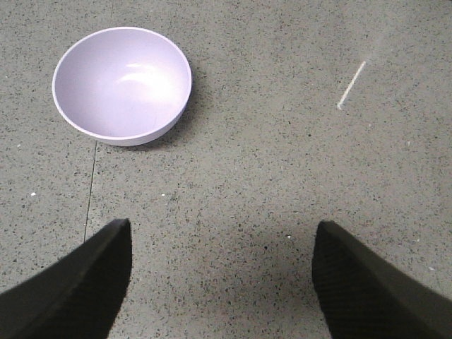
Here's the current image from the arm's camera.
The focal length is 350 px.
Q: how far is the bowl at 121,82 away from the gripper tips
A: 32.1 cm
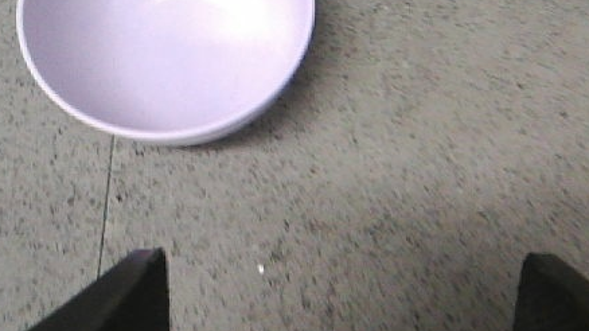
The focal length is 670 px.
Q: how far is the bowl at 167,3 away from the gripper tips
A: 27.5 cm
